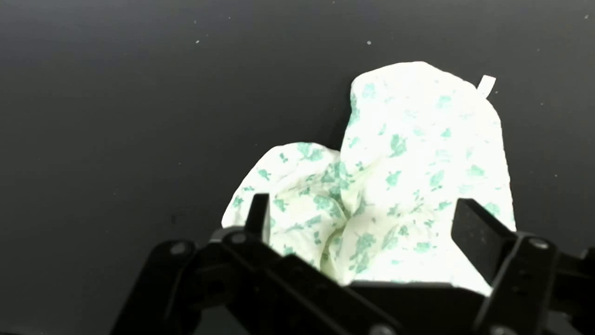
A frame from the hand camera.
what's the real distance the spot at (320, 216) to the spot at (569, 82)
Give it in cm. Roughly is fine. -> 20 cm
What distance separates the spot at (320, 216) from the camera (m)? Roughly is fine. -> 0.27 m
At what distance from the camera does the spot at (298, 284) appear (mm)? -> 86 mm
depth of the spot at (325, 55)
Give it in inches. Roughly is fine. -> 10 in
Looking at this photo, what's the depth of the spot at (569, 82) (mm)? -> 245 mm
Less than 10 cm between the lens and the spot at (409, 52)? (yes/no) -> no
